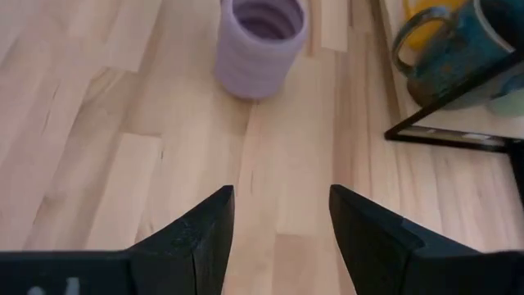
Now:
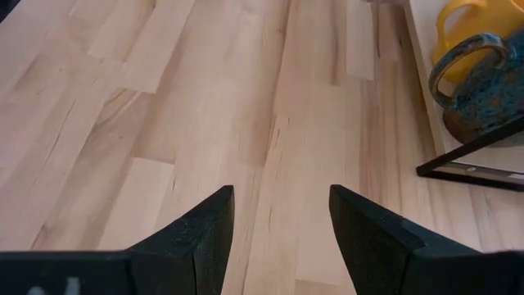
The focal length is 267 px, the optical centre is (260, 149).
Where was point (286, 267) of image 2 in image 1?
[268, 223]
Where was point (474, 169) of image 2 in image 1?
[433, 131]
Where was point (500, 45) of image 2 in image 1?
[448, 17]
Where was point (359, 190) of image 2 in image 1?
[334, 158]
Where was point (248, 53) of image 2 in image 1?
hidden
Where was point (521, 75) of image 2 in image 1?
[465, 44]
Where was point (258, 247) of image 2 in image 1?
[242, 207]
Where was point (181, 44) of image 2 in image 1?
[160, 22]
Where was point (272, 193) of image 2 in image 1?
[253, 160]
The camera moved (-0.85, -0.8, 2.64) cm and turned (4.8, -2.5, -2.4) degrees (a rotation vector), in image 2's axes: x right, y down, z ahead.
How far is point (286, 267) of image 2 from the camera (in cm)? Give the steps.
Same point in image 1: (268, 223)
Lens distortion: small
Corrected for the turn = (268, 223) rotated by (-4.8, 2.5, 2.4) degrees = (276, 248)
Shift in y = 248 - 267 = -19 px
Pixels from centre = 248 - 149 = 99 px
Depth = (focal length × move down - pixels from centre × move ahead) / shift = (267 × (-0.8) - 99 × 2.64) / (-19) = (-213.6 - 261.36) / (-19) = -474.96 / (-19) = 25.0 cm
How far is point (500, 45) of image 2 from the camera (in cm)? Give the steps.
Same point in image 1: (448, 17)
Lens distortion: small
Corrected for the turn = (448, 17) rotated by (-4.8, 2.5, 2.4) degrees = (464, 48)
Shift in x = 464 - 500 = -36 px
Pixels from centre = 464 - 260 = 204 px
Depth = (focal length × move right - pixels from centre × move ahead) / shift = (267 × (-0.85) - 204 × 2.64) / (-36) = (-226.95 - 538.56) / (-36) = -765.51 / (-36) = 21.3 cm
